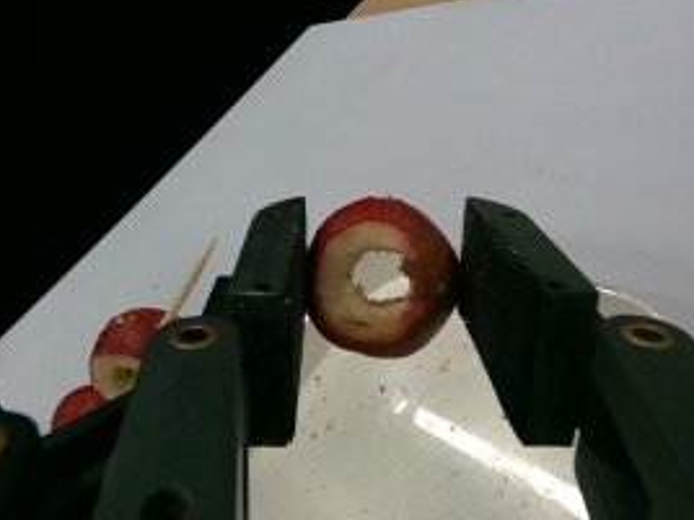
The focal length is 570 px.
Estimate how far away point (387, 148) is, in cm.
36.1
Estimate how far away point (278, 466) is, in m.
0.23
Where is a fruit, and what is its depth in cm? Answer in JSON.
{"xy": [384, 329], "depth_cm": 8.4}
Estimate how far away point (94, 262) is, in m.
0.50
